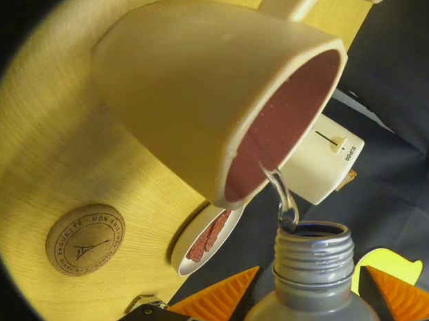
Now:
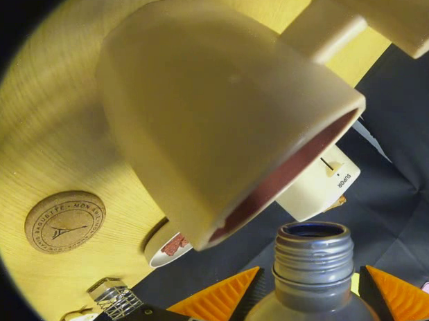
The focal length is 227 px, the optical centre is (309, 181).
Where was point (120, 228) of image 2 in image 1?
[143, 239]
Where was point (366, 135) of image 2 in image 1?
[364, 111]
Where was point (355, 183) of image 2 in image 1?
[361, 155]
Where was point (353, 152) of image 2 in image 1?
[353, 126]
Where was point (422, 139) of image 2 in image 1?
[418, 104]
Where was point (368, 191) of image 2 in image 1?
[376, 163]
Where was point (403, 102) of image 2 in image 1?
[391, 70]
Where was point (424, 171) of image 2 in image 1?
[428, 135]
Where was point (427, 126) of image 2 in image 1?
[420, 90]
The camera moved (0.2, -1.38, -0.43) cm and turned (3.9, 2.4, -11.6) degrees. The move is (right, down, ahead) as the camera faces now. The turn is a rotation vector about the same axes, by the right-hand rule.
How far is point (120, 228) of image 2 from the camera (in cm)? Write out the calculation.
In image 1: (143, 239)
Lens distortion: too large to triangulate
Depth ≈ 18.6 cm
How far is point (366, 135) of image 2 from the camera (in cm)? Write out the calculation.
In image 1: (364, 111)
Lens distortion: too large to triangulate
Depth ≈ 109.1 cm
